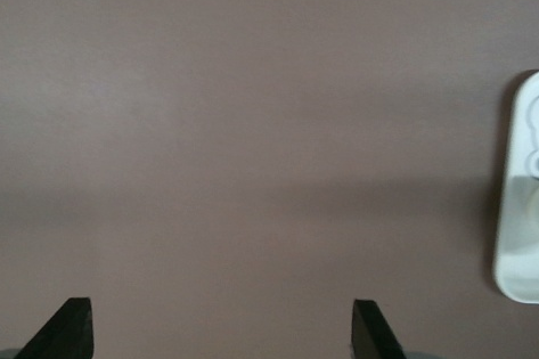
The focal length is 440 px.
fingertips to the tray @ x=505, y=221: 357 mm.
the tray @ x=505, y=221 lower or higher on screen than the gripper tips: Higher.
